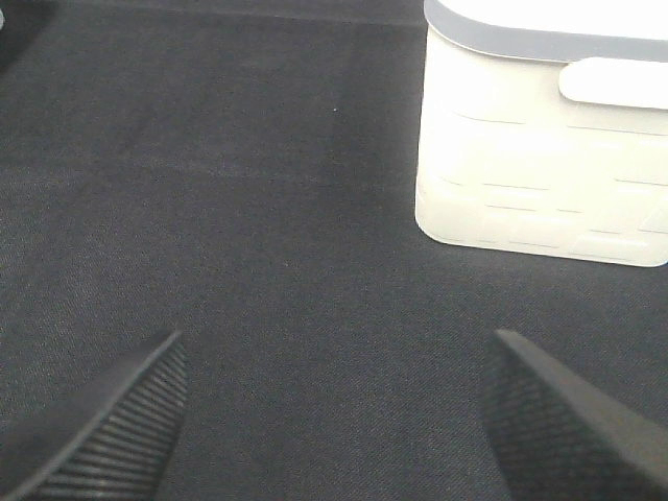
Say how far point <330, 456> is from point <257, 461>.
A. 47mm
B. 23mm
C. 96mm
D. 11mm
A.

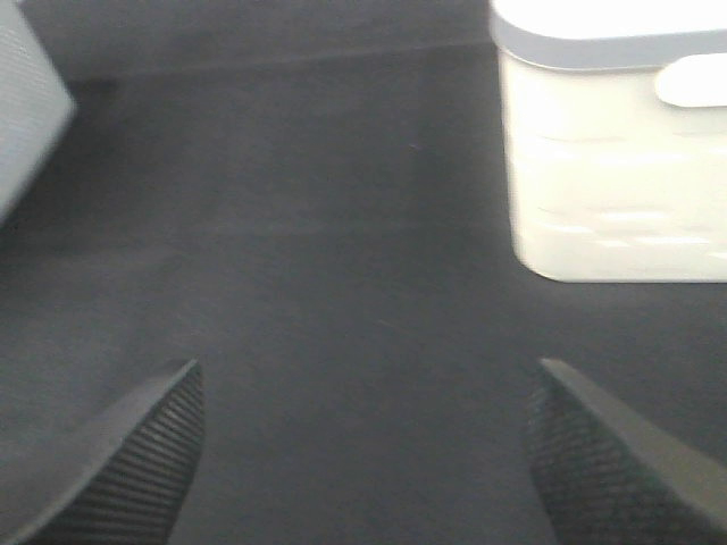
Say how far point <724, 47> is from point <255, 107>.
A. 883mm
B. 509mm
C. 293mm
B.

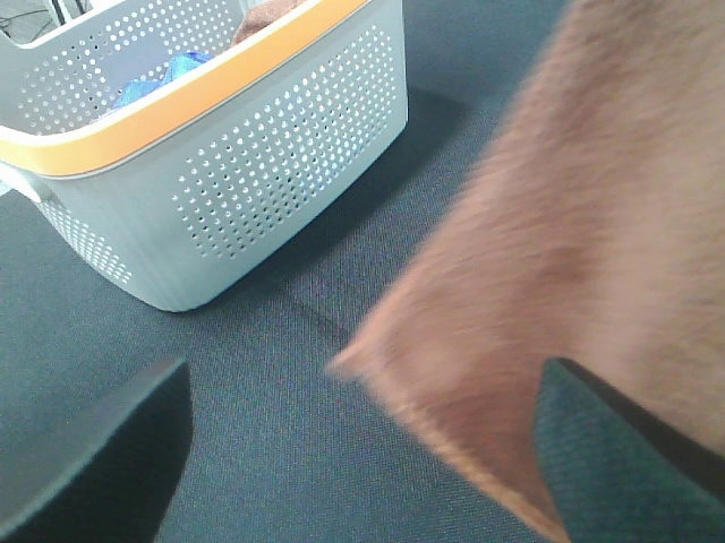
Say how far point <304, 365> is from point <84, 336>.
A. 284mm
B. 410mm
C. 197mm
C.

